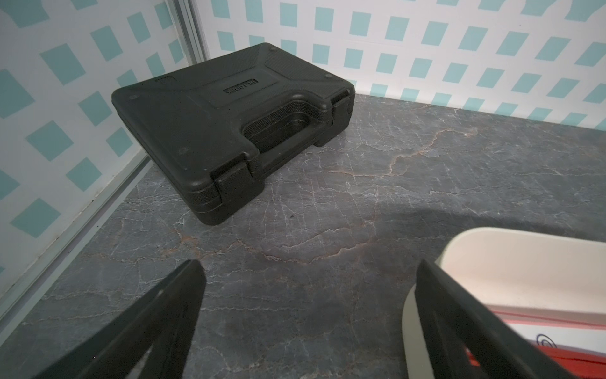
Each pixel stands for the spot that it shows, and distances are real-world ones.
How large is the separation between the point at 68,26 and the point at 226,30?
224mm

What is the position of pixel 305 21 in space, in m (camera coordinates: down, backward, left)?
(-0.264, -0.352, -0.004)

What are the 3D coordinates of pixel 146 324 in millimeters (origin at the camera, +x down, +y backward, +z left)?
(37, -64, 47)

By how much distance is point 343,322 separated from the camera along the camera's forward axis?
6.96 inches

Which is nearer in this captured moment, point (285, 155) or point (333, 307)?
point (333, 307)

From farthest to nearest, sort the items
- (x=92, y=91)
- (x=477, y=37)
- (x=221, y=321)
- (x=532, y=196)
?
(x=477, y=37)
(x=532, y=196)
(x=92, y=91)
(x=221, y=321)

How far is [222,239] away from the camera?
0.720 feet

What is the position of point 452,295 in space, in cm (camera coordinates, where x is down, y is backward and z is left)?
(3.3, -7.2, -5.0)

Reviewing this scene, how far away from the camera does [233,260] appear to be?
206 mm

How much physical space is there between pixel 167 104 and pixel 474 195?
1.347 feet

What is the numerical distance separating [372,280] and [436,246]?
8.6cm

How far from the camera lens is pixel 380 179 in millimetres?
297

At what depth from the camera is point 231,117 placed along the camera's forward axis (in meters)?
0.246

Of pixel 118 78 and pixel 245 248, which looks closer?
pixel 245 248

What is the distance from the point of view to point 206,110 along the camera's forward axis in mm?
252

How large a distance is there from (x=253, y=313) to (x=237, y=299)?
0.061 ft

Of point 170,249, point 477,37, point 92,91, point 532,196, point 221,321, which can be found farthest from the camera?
point 477,37

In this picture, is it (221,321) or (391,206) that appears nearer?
(221,321)

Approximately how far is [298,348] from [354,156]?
0.247 metres

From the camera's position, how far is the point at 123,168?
0.301 metres

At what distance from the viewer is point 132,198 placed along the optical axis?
0.829 ft

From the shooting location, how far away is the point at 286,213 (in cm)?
24.8

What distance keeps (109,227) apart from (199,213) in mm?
109
